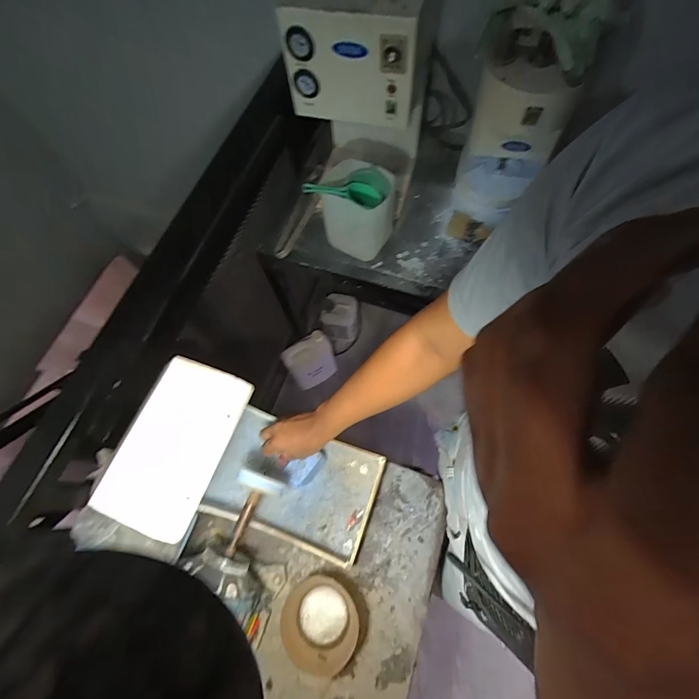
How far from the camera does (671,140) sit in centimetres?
20.6

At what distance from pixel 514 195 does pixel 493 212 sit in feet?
0.194

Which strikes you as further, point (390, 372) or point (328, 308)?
point (328, 308)

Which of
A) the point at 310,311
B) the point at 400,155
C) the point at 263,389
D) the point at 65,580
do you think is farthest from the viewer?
the point at 263,389

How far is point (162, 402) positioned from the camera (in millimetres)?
432

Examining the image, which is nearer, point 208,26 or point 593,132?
point 593,132

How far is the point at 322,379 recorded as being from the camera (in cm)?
146.6

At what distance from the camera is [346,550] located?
2.131 ft

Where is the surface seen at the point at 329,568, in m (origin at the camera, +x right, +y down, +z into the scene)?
(-0.036, 0.393, 0.651)

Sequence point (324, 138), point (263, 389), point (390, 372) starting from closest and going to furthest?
point (390, 372)
point (324, 138)
point (263, 389)

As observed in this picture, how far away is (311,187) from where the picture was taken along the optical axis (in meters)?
0.782

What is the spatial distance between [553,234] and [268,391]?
145.8 centimetres

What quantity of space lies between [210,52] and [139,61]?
34.6cm

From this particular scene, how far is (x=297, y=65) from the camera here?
671 millimetres

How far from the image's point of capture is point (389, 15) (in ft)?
1.841

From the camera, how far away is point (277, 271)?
1.016 metres

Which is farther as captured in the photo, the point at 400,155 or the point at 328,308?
the point at 328,308

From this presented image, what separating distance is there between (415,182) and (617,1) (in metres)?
0.471

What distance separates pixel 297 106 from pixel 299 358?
0.795 metres

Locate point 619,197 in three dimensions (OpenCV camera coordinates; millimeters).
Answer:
(169, -95, 228)

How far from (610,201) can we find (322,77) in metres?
0.647

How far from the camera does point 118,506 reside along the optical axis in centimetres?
39.5

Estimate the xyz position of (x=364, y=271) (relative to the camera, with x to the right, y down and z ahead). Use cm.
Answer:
(3.8, -19.3, 89.9)
